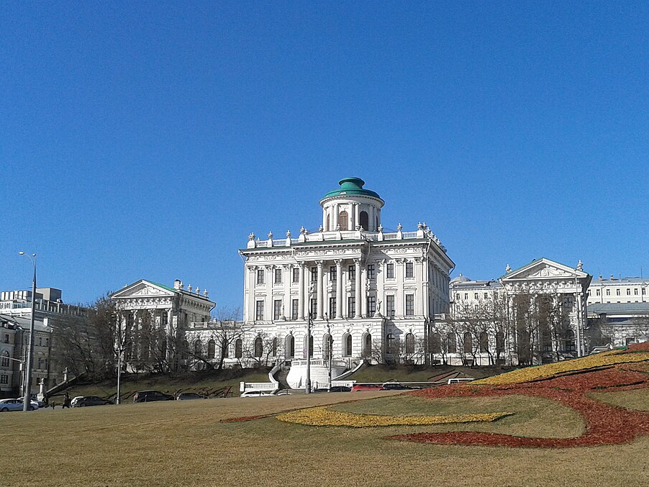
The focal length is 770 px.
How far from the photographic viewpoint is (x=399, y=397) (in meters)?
33.6

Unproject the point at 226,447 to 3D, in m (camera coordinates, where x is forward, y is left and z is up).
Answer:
(22.38, 2.84, -5.93)

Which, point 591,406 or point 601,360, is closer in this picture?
point 591,406

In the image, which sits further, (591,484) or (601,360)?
(601,360)

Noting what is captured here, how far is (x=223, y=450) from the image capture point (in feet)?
71.2

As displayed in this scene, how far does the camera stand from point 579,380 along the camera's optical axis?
30922 millimetres

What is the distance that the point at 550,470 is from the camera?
1725 centimetres

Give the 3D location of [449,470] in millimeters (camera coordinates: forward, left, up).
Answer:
(17373, -2850, -5196)

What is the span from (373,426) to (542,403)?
635cm

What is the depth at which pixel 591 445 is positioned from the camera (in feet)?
67.6

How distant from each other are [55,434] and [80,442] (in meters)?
3.22

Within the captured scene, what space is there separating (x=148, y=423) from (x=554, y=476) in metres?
18.5

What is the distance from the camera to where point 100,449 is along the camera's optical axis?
2204cm

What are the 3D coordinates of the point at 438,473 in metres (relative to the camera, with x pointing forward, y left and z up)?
(17.01, -2.55, -5.15)

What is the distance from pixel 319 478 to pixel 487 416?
1041 centimetres

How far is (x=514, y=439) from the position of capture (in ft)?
71.7

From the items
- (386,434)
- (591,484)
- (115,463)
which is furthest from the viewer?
(386,434)

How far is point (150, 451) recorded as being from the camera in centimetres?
2147

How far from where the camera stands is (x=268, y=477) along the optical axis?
56.0 feet

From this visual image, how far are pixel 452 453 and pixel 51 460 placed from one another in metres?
10.3

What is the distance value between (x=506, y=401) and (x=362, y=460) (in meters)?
10.6

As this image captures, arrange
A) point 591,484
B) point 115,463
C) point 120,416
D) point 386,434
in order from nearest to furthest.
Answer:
point 591,484 → point 115,463 → point 386,434 → point 120,416

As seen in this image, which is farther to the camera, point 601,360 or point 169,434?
point 601,360
